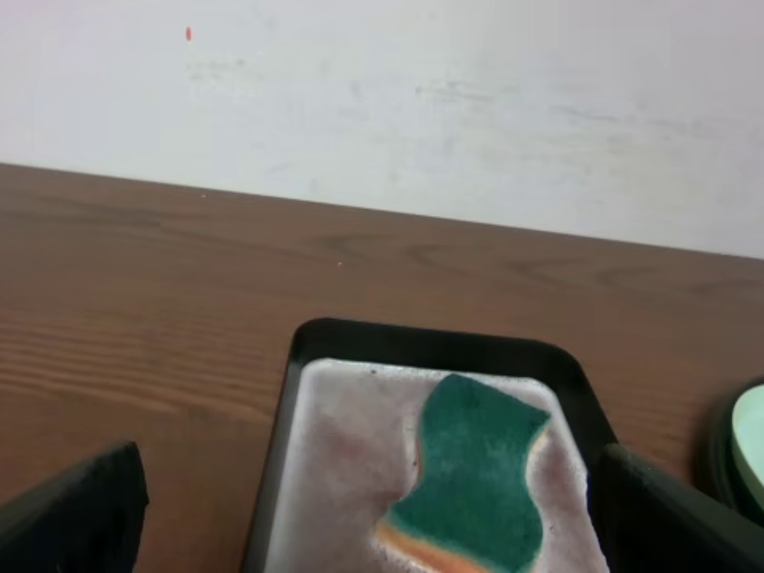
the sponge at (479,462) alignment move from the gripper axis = right by 58 millimeters, then down by 129 millimeters
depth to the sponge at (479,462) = 270 millimeters
